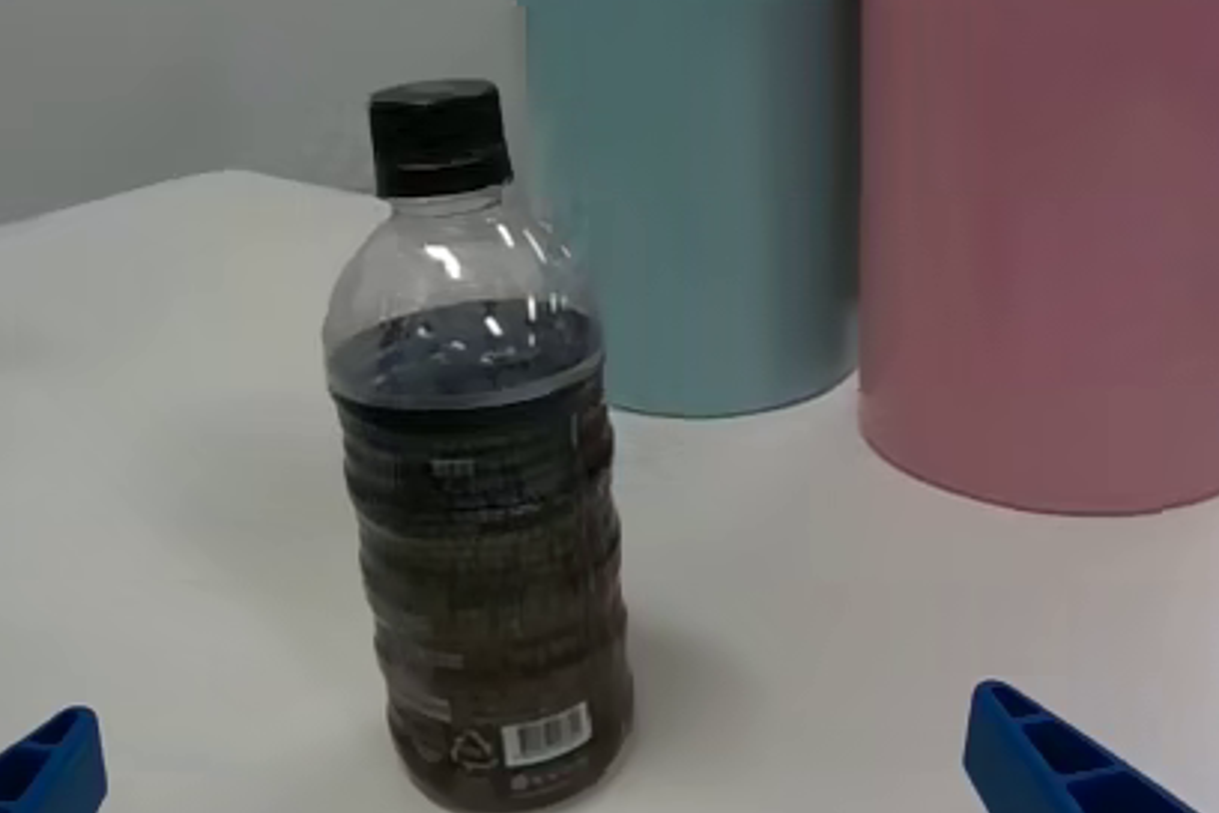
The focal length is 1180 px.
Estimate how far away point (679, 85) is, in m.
0.45
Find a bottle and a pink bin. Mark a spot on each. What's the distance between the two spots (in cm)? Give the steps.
Bottle: pixel (464, 372), depth ≈ 25.9 cm
Pink bin: pixel (1062, 231), depth ≈ 38.0 cm
Difference in the image plane ≈ 19.4 cm
Depth difference = 38.0 − 25.9 = 12.1 cm
Distance = √(difference in the image plane² + depth difference²) = √(19.4² + 12.1²) = 22.9 cm
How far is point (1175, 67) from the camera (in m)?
0.35
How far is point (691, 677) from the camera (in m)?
0.35
